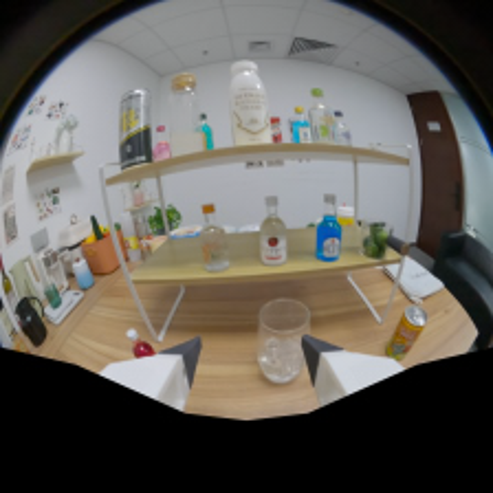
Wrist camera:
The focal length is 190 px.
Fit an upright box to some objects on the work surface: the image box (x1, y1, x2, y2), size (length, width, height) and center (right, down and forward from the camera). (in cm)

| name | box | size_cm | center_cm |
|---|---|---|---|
| clear drinking glass | [258, 299, 310, 383] | [6.5, 6.2, 13.5] | [5.1, 14.5, 23.7] |

